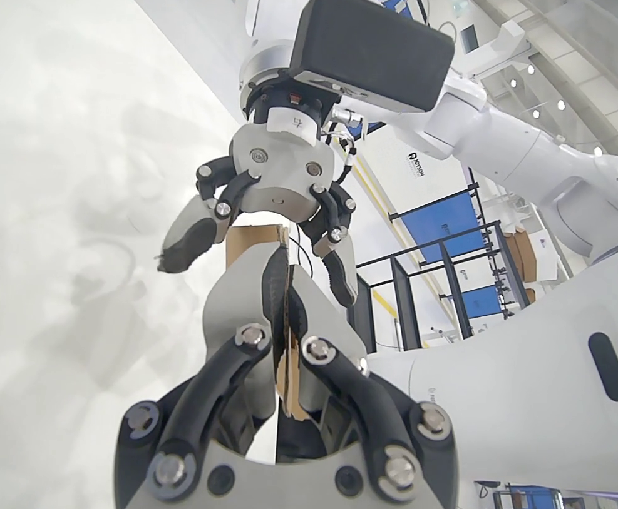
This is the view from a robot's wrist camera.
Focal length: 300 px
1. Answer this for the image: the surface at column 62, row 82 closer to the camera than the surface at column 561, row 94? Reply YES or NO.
YES
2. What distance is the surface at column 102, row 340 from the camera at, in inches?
~10.2 inches
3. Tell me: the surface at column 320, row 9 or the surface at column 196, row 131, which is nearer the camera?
the surface at column 320, row 9
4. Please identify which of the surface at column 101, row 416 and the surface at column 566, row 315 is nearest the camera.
the surface at column 101, row 416
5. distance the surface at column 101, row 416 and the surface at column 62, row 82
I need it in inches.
~13.5 inches
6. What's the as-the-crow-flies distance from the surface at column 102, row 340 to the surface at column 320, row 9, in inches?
~11.7 inches
